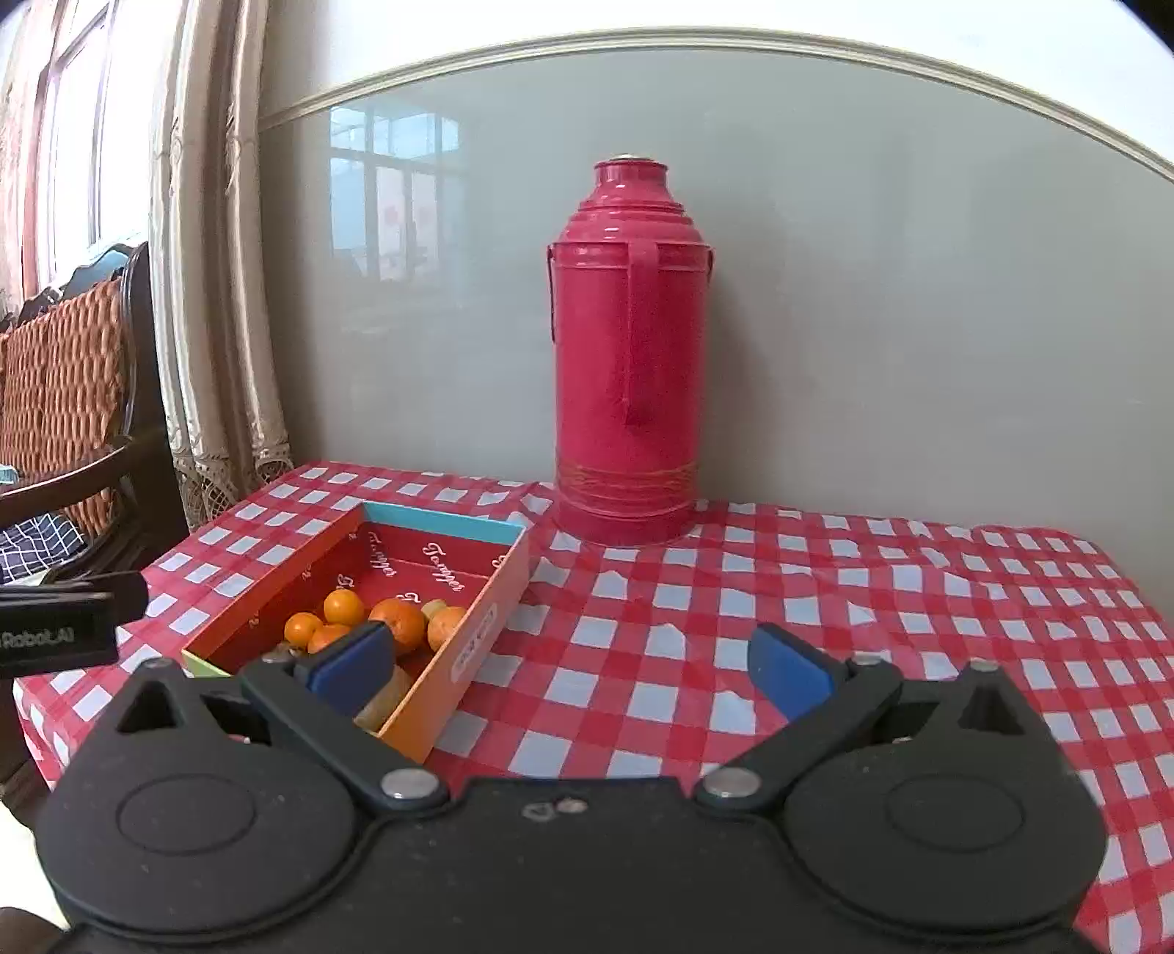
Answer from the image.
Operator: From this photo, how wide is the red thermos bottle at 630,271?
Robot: Around 137 mm
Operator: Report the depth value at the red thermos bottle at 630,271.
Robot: Around 390 mm
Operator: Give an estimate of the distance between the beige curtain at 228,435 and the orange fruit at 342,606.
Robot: Around 482 mm
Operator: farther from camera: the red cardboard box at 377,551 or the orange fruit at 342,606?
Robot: The red cardboard box
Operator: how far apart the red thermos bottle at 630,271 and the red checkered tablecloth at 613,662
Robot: Around 292 mm
